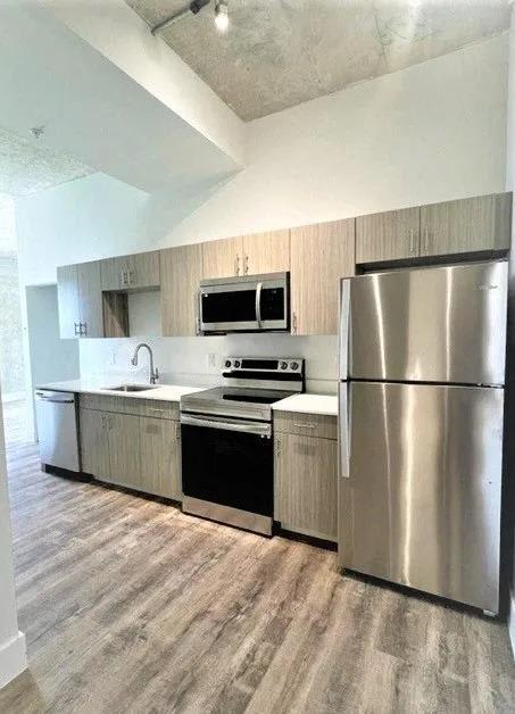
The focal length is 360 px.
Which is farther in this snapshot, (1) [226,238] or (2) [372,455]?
(1) [226,238]

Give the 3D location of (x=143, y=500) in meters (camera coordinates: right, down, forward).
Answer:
(-0.99, 1.25, 3.10)

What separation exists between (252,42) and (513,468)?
9.19 ft

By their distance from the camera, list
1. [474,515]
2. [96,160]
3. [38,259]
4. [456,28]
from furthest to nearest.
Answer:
[38,259] → [96,160] → [456,28] → [474,515]

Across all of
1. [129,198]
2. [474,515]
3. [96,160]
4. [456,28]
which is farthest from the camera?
[129,198]

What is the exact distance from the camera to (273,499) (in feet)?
8.05

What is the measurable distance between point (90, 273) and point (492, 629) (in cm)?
399

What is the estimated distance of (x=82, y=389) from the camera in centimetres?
331

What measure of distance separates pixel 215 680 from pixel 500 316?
6.52 feet

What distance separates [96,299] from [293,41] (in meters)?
2.67

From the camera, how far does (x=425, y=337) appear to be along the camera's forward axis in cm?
178

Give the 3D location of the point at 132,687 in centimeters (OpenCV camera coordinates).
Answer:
(-50, 133, 144)

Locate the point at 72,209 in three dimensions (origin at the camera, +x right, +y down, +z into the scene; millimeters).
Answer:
(-2128, -1691, 4105)

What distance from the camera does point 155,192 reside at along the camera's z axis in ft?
11.6

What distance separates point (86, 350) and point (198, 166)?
2.48 metres

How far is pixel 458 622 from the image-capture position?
176 centimetres

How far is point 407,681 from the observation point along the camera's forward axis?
1.45 m

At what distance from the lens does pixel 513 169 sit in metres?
1.84

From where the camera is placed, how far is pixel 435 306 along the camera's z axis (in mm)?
1748

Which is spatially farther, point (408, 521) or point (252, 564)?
point (252, 564)

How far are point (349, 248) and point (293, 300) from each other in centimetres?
51

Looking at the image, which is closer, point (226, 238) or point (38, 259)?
point (226, 238)

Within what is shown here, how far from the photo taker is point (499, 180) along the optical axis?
217 cm
